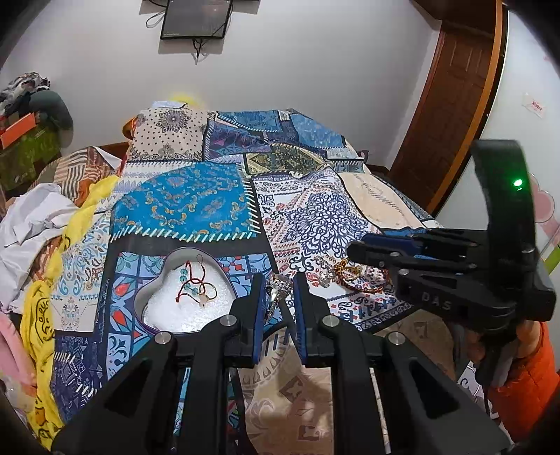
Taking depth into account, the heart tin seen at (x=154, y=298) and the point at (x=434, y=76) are 249.6 centimeters apart.
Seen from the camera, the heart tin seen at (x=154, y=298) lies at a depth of 17.0 centimeters.
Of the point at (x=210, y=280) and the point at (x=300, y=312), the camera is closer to the point at (x=300, y=312).
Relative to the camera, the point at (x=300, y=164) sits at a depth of 53.3 centimeters.
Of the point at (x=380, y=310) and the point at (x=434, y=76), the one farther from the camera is the point at (x=434, y=76).
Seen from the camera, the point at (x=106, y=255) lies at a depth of 21.2 centimeters.
